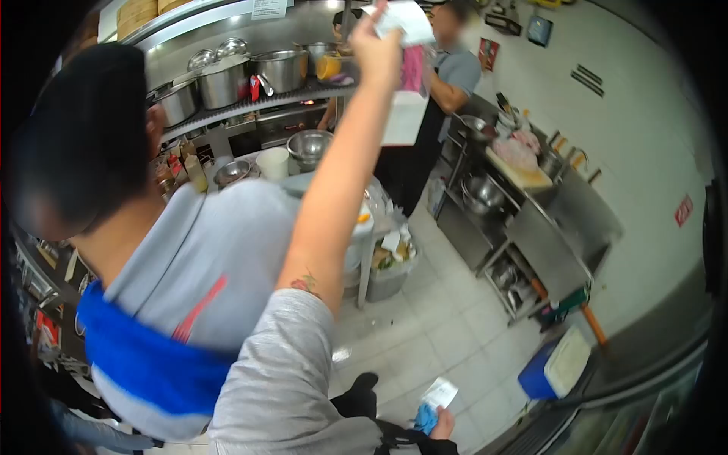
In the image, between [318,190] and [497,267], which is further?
[497,267]

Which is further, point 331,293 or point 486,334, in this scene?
point 486,334

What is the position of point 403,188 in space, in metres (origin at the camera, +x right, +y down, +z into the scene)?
(0.268, -0.350, 1.608)

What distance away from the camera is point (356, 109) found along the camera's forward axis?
0.780ft

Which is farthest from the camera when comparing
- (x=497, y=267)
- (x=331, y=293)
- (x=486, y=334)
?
(x=497, y=267)

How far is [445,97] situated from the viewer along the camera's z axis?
84.3 centimetres

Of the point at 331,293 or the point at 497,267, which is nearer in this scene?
the point at 331,293

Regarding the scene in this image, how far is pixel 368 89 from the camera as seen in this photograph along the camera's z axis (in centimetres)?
22.9

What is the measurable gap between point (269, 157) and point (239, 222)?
776mm

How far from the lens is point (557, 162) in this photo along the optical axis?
113.7cm

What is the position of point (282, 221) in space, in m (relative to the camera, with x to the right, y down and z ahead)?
(-0.108, -0.021, 0.290)

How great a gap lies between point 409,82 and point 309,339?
781mm

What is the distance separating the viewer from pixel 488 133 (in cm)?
120.5

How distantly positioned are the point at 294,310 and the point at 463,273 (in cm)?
161.4

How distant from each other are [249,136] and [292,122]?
399 millimetres

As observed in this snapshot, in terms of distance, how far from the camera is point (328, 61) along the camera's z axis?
1.578 feet

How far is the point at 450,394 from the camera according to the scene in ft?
1.447

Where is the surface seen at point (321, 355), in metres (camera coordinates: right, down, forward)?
(-0.042, 0.111, 0.200)

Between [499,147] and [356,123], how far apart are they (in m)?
1.279

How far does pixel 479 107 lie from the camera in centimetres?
155.7

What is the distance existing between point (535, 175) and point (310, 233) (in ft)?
4.662

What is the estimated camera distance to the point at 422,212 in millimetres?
2068

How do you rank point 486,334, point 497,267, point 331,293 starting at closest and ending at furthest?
point 331,293
point 486,334
point 497,267
